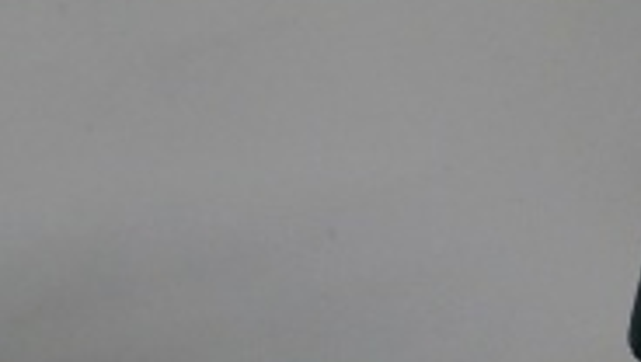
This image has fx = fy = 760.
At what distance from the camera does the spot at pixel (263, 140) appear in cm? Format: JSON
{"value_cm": 21.3}
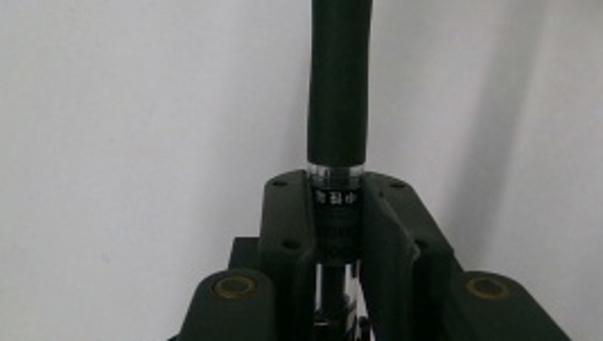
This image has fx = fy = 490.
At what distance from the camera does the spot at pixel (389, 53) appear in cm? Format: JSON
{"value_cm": 16.4}
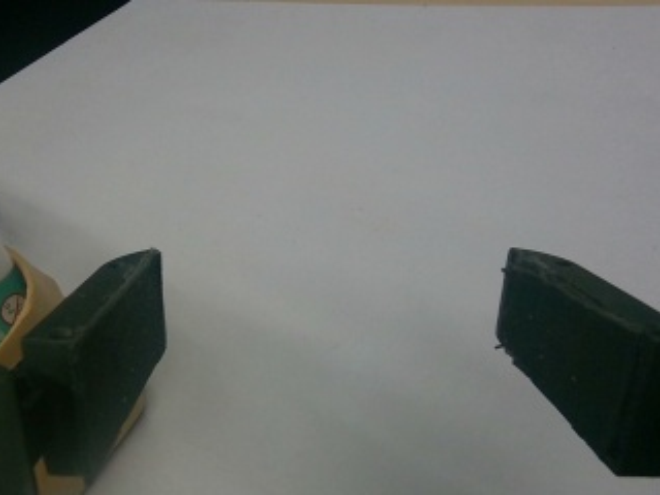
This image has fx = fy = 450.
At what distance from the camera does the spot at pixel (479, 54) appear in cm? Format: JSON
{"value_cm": 30.6}
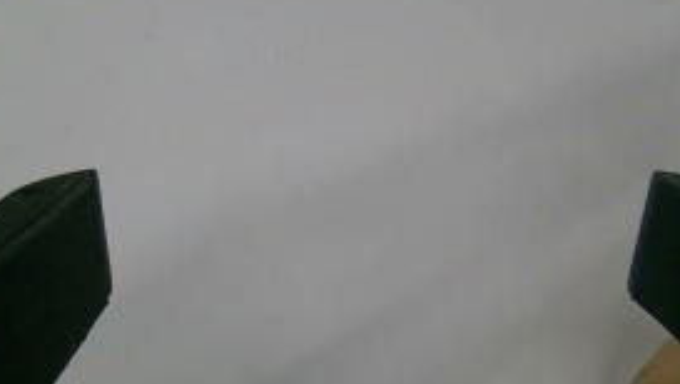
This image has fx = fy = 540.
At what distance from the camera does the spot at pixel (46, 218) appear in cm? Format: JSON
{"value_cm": 7.3}
